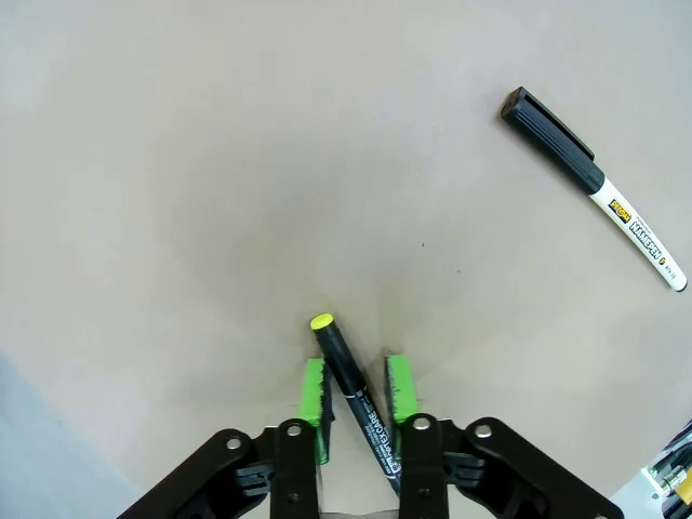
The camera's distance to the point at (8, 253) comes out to 145 mm.
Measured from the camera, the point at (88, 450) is 175 mm away.
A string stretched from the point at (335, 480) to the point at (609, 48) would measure 245 mm.
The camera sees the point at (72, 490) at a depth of 186 mm.
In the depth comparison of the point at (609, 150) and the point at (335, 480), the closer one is the point at (609, 150).
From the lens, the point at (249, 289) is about 151 mm away.
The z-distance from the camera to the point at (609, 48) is 126 mm.
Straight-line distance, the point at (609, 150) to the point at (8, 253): 290 mm.
